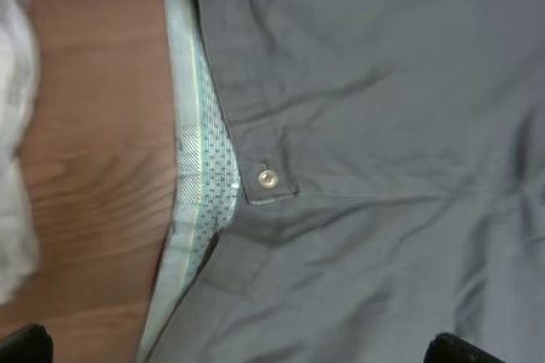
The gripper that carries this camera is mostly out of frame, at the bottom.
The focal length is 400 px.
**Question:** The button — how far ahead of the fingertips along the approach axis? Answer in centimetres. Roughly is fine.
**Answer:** 25

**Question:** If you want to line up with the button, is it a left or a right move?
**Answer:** right

